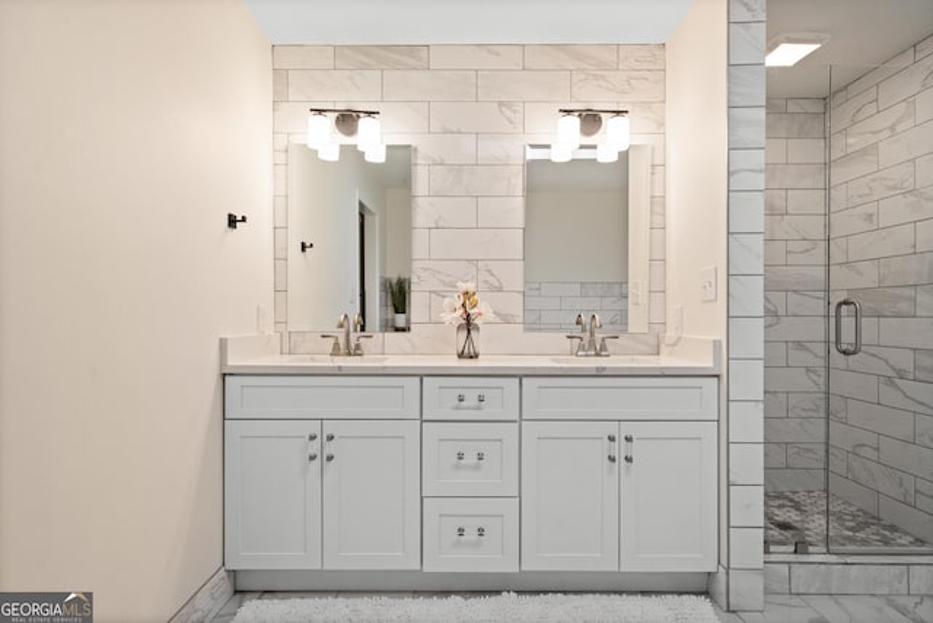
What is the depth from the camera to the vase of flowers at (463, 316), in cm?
263.3
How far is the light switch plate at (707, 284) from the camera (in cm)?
229.3
